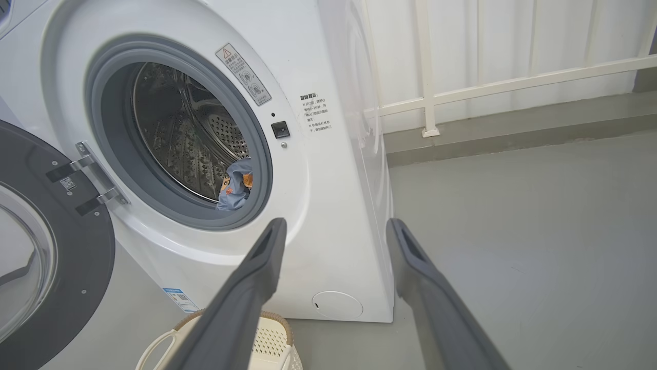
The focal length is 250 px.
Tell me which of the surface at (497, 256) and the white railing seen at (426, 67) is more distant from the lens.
Farther: the white railing seen at (426, 67)
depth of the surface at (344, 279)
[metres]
Depth: 0.477 m.
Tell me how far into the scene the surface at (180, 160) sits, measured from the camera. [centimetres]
Its depth is about 69.6 cm.
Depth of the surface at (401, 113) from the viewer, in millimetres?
Close to 1142 mm.
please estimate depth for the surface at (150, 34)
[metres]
It's 0.324 m away.
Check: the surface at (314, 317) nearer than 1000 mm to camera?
yes
